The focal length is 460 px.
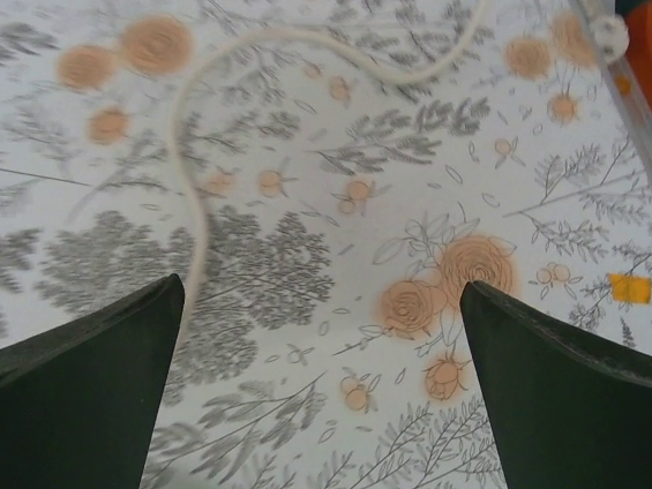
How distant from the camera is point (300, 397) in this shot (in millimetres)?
222

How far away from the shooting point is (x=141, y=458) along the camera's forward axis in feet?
0.394

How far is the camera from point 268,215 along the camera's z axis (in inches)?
9.45

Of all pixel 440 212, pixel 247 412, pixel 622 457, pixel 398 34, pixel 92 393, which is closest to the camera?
pixel 622 457

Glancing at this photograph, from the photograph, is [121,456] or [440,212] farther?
[440,212]

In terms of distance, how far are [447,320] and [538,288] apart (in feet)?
0.178

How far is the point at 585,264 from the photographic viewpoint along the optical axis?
0.250m

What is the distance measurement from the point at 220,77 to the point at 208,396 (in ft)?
0.561

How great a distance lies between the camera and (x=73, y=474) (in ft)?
0.288

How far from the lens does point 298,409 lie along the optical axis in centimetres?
22.1

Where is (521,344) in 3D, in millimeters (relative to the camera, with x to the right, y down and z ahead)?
(45, 23, 105)

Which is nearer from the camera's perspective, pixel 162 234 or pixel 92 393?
pixel 92 393

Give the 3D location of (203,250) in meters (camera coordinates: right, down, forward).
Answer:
(-0.063, 0.003, 0.233)

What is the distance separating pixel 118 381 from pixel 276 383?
125 mm

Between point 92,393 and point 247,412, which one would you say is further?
point 247,412

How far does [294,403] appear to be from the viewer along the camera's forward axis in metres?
0.222

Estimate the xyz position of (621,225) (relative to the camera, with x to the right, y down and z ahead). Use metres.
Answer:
(0.169, -0.011, 0.257)

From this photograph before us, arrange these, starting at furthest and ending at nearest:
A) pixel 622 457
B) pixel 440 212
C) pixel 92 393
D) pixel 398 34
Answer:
pixel 398 34, pixel 440 212, pixel 92 393, pixel 622 457

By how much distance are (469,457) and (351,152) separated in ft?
0.549

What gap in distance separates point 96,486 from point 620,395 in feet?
0.335

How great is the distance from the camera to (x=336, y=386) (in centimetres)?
22.5

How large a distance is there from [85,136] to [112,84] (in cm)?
3.3

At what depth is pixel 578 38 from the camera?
282mm
